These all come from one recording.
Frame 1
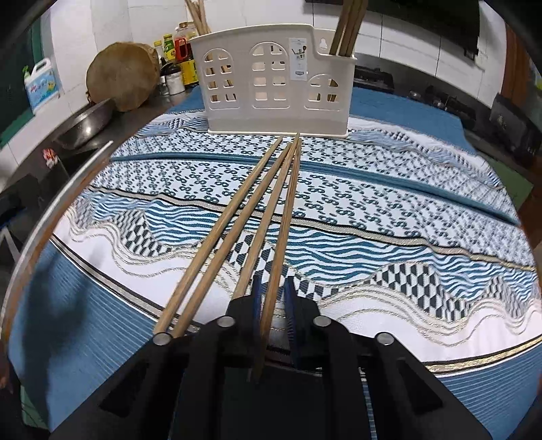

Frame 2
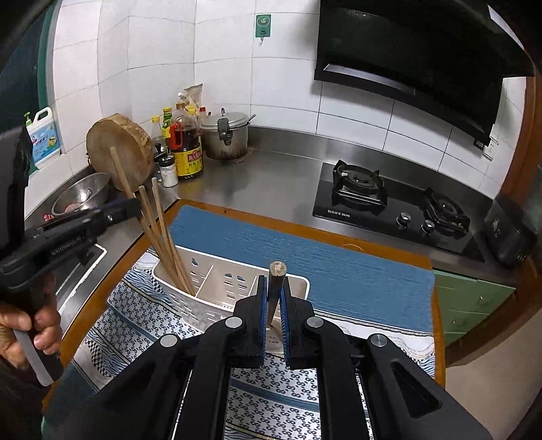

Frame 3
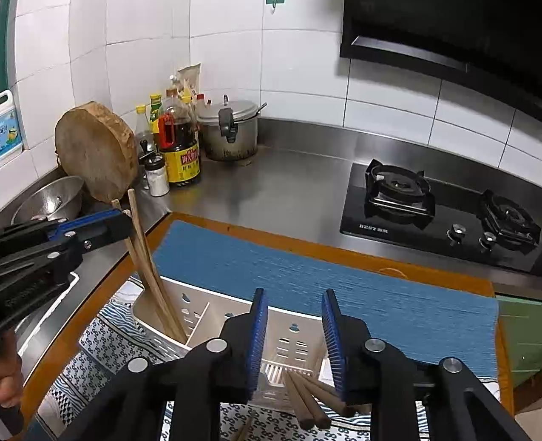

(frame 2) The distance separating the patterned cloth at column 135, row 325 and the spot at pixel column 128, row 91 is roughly 79 cm.
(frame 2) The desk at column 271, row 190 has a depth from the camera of 71 cm.
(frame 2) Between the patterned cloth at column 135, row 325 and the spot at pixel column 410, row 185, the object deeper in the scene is the spot at pixel column 410, row 185.
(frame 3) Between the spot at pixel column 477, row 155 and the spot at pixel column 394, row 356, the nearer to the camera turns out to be the spot at pixel column 394, row 356.
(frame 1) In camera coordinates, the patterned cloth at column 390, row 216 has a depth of 16 cm.
